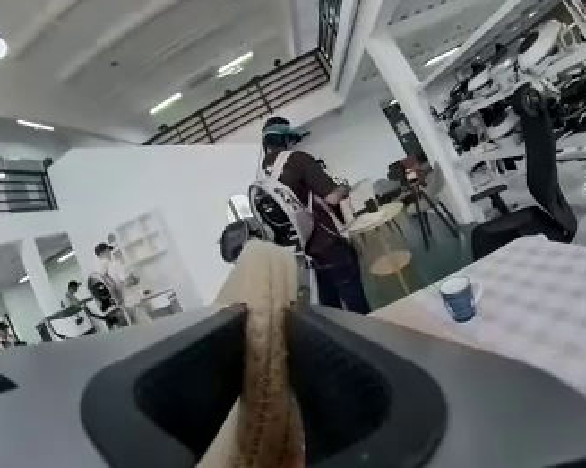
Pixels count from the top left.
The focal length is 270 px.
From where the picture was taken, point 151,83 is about 6.22 meters away.
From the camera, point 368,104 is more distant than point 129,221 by 1.76 meters.
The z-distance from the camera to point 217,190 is 3.72 meters.
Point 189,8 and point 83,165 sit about 4.15 meters from each other.
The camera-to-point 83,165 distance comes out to 3.66 meters.
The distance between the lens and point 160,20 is 4.34 meters.
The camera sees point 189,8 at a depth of 4.36 meters.
